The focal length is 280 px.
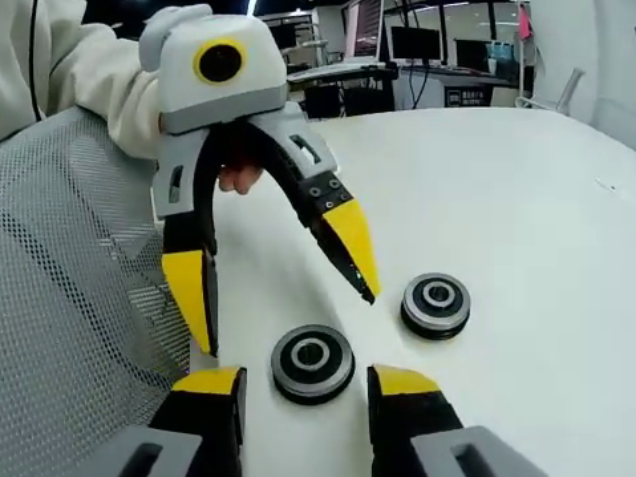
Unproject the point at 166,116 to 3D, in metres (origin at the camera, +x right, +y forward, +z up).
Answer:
(-0.087, 0.135, 0.071)

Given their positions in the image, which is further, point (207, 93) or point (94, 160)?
point (94, 160)

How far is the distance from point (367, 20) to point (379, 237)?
30.14 inches

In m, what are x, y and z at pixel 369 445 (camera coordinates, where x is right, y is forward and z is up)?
(0.026, 0.105, -0.098)

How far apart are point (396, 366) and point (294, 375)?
57mm

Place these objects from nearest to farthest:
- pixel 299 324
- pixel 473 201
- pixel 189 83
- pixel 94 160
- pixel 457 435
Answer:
1. pixel 457 435
2. pixel 189 83
3. pixel 299 324
4. pixel 94 160
5. pixel 473 201

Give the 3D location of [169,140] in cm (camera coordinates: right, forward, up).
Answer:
(-9.1, 14.8, 6.1)

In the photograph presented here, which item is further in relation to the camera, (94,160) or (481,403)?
(94,160)

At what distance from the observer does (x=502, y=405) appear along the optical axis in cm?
10.5

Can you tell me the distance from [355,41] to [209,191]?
0.88 metres

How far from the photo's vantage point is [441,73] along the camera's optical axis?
1.68 metres

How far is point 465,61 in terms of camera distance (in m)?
2.45

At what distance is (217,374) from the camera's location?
3.85 inches

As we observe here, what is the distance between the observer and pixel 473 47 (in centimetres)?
224.9

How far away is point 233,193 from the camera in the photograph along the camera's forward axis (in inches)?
13.45

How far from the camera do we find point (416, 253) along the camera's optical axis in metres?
0.21

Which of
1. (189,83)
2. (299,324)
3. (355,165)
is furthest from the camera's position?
(355,165)

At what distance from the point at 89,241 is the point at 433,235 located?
0.914 ft

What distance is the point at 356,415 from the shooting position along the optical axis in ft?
0.39

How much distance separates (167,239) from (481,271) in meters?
0.21

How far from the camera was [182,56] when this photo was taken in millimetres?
110

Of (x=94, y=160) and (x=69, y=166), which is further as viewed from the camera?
(x=94, y=160)

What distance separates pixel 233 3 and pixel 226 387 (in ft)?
18.97
